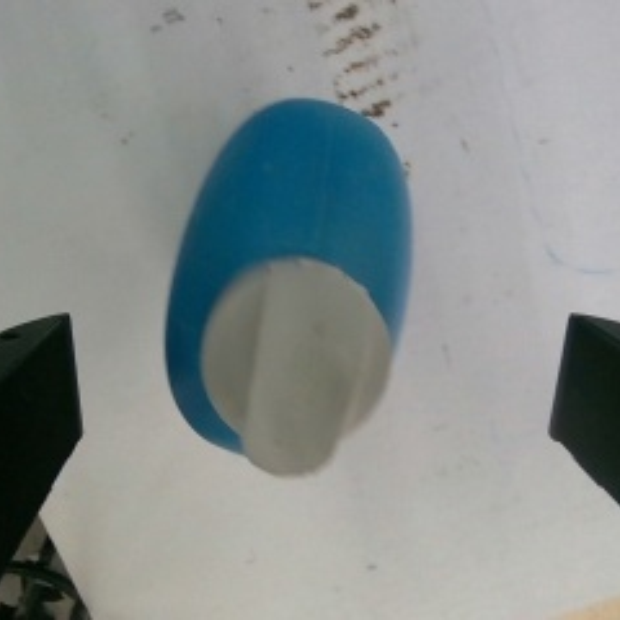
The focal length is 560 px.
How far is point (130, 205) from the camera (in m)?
0.273
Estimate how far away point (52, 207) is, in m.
0.273
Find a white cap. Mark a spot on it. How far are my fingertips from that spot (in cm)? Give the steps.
Where the fingertips would meet: pixel (307, 342), depth ≈ 11.2 cm
White cap: pixel (298, 362), depth ≈ 9.0 cm
Forward = object depth - fingertip depth = 9.0 - 11.2 = -2.2 cm
Right of the fingertips ≈ -0.3 cm
Down from the fingertips ≈ 0.2 cm
Distance = √(forward² + right² + down²) = √((-2.2)² + (-0.3)² + 0.2²) = 2.2 cm
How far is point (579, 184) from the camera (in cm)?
27.8
